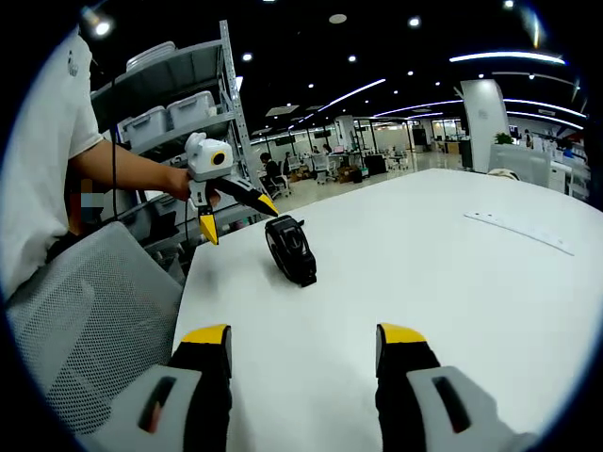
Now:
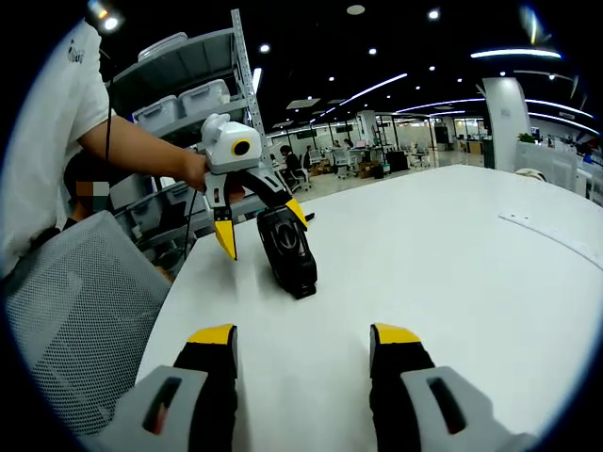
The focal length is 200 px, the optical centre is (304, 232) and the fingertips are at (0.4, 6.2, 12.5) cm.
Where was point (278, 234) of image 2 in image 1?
[287, 238]
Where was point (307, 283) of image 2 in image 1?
[310, 274]
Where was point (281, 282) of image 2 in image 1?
[289, 275]
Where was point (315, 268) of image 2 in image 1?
[314, 262]
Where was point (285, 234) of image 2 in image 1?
[292, 238]
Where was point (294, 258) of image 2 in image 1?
[299, 256]
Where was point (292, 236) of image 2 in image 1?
[297, 239]
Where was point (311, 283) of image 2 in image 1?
[312, 274]
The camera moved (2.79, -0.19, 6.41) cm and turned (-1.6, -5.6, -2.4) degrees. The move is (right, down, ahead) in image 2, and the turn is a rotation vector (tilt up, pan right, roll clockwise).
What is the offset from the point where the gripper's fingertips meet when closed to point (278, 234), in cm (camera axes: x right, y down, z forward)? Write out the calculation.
Same point in image 1: (287, 238)
Lens distortion: small
Corrected for the turn = (287, 238) rotated by (1.6, 5.6, 2.4) degrees = (306, 232)
Shift in x = 306 − 278 = 28 px
Pixels from centre = 306 − 304 = 2 px
Depth = (focal length × move right − pixels from centre × move ahead) / shift = (200 × 2.79 − 2 × 6.41) / 28 = (558 − 12.82) / 28 = 545.18 / 28 = 19.5 cm
Right of the camera = (x − centre x) × depth / focal length = (278 − 304) × 19.5 / 200 = -2.5 cm
Down from the camera = (y − centre y) × depth / focal length = (234 − 232) × 19.5 / 200 = 0.2 cm
From the fingertips = (right, down, depth) − fingertips = (-2.5, 0.2, 19.5) − (0.4, 6.2, 12.5) = (-2.9, -6.0, 7.0) cm
Is that point where the fingertips would close? no
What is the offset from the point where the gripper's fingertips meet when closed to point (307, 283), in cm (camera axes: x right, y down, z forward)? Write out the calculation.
Same point in image 1: (310, 274)
Lens distortion: small
Corrected for the turn = (310, 274) rotated by (1.6, 5.6, 2.4) degrees = (328, 269)
Shift in x = 328 − 307 = 21 px
Pixels from centre = 328 − 304 = 24 px
Depth = (focal length × move right − pixels from centre × move ahead) / shift = (200 × 2.79 − 24 × 6.41) / 21 = (558 − 153.84) / 21 = 404.16 / 21 = 19.2 cm
Right of the camera ≈ 0.3 cm
Down from the camera ≈ 5.1 cm
From the fingertips = (right, down, depth) − fingertips = (0.3, 5.1, 19.2) − (0.4, 6.2, 12.5) = (-0.1, -1.1, 6.7) cm
Is that point where the fingertips would close? no
